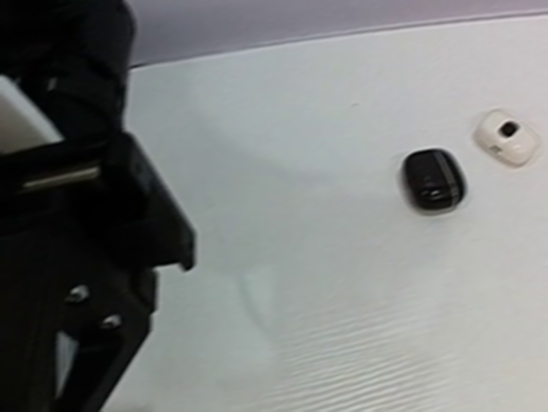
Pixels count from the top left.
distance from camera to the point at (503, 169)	0.48m.
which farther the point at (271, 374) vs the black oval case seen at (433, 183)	The black oval case seen at (433, 183).
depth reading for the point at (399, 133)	0.51m.
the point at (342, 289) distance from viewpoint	0.42m.
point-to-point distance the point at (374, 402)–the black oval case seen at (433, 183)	0.17m.
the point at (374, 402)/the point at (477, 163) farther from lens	The point at (477, 163).
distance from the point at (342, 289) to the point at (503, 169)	0.18m.
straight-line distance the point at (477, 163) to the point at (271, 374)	0.25m.
